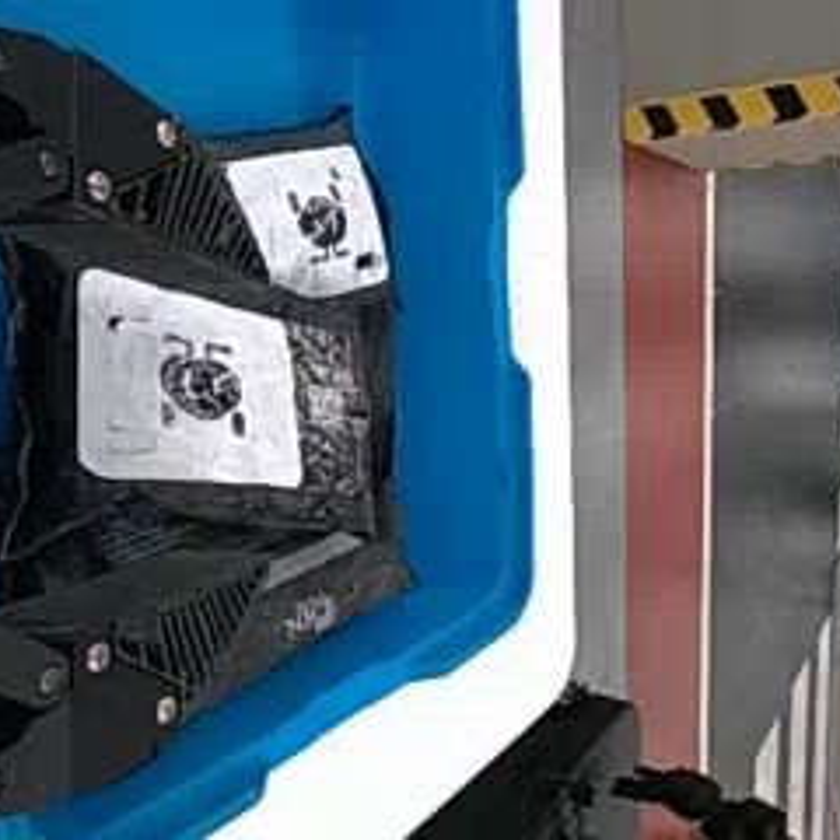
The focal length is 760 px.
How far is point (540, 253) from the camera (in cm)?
51.1
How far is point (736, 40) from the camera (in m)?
2.15
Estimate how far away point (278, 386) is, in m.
0.27
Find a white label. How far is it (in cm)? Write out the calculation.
Pixel: (183, 358)
Opposite edges: (78, 378), (292, 378)
Size in the image = 292 - 78 = 214 px
True size: about 7.2 cm
Depth = focal length * true size / size in the image = 760 * 7.2 / 214 = 25.6 cm
